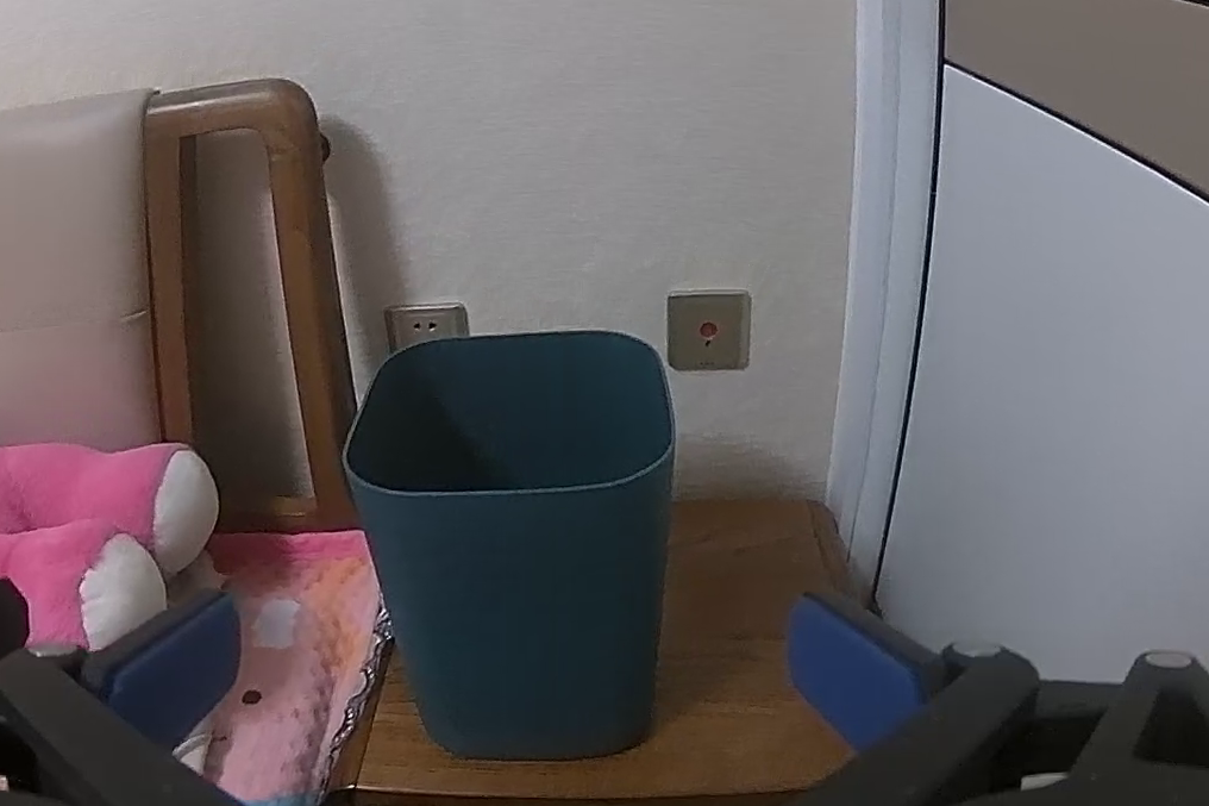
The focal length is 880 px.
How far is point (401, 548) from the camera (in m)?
0.566
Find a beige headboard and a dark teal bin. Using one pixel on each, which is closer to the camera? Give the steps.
Beige headboard: pixel (0, 272), depth: about 77.6 cm
Dark teal bin: pixel (509, 593), depth: about 57.5 cm
Depths: 57.5 < 77.6
Closer to the camera: dark teal bin
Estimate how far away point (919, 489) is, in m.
0.818
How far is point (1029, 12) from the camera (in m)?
0.493
